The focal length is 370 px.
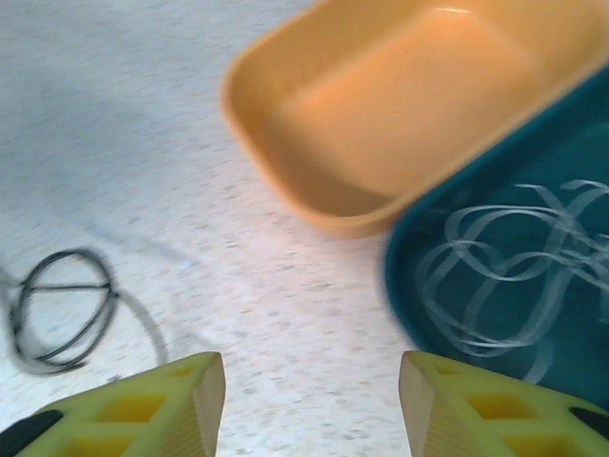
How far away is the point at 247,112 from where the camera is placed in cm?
28.3

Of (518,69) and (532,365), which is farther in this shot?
(518,69)

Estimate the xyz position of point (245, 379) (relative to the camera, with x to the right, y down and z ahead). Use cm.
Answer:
(-4.1, 10.1, 25.5)

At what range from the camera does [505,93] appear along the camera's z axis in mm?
290

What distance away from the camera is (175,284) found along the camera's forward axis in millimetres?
286

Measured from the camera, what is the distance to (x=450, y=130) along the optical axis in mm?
288

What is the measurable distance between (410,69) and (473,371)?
0.293m

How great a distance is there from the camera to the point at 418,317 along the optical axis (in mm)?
244

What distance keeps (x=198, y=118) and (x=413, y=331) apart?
26.1 cm

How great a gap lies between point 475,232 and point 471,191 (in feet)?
0.110

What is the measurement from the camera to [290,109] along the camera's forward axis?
312 millimetres

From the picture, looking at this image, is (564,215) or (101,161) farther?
(101,161)

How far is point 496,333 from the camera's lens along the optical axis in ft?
0.773

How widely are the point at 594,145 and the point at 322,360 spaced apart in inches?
9.69

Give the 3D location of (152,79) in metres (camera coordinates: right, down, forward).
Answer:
(-0.149, -0.149, 0.360)

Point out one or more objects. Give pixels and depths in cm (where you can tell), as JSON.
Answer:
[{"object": "white cable", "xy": [514, 268]}, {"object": "empty orange bin", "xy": [400, 106], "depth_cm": 30.2}]

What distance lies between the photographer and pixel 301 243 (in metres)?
0.281
